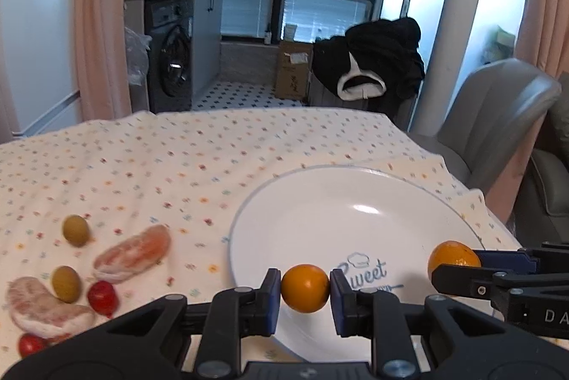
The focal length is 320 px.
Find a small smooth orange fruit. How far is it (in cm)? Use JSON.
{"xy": [305, 287], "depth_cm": 13.2}
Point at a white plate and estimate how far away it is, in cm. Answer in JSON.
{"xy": [310, 210], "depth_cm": 27.5}
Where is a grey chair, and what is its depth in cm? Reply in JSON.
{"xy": [493, 117], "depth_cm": 92.9}
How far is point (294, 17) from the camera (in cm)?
235.8
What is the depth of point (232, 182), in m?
0.318
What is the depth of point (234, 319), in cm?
8.3
